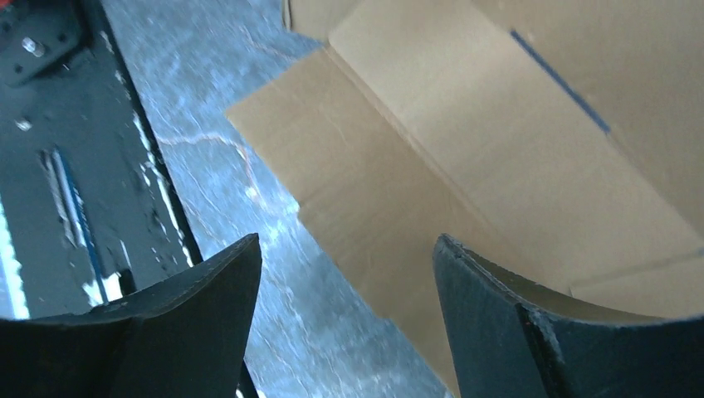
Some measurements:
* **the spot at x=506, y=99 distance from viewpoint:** 6.9 inches
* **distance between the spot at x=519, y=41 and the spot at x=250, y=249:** 6.4 inches
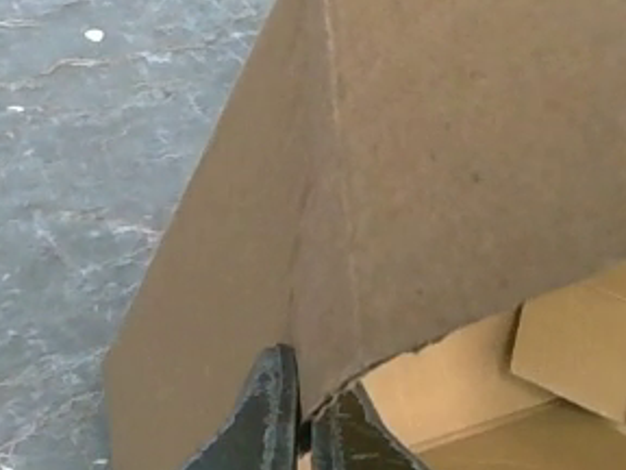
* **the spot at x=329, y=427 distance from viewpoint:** 4.2 inches
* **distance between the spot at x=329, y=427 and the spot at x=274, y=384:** 0.7 inches
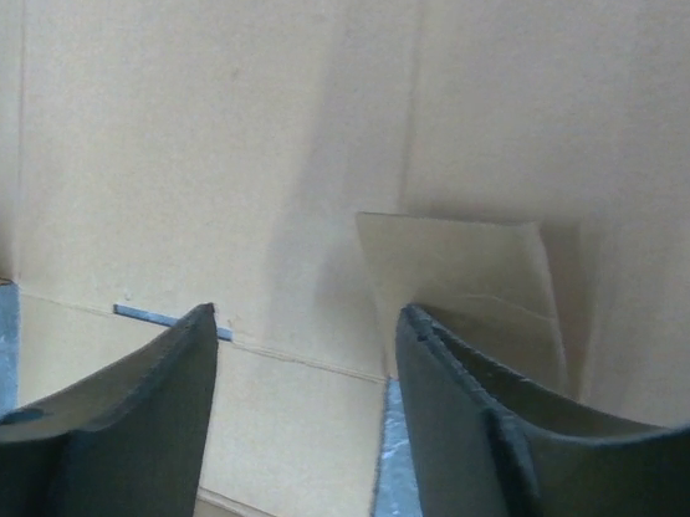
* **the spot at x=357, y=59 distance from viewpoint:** 6.8 inches
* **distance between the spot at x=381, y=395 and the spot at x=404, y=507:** 1.5 inches
